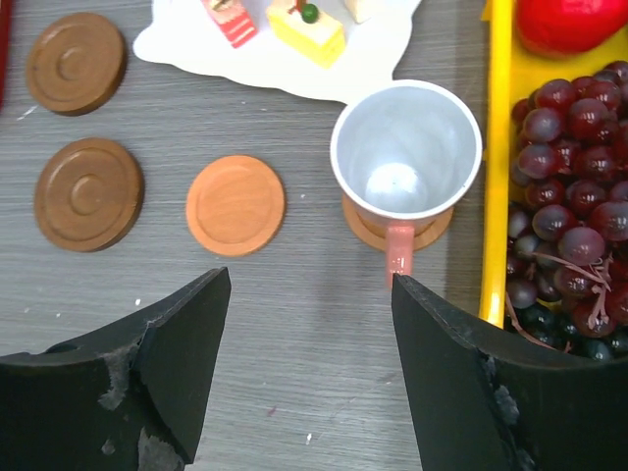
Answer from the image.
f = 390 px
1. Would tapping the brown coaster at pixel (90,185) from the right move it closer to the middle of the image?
no
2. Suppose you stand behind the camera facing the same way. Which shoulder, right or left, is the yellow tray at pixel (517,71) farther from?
left
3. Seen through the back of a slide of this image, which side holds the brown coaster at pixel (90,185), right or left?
right
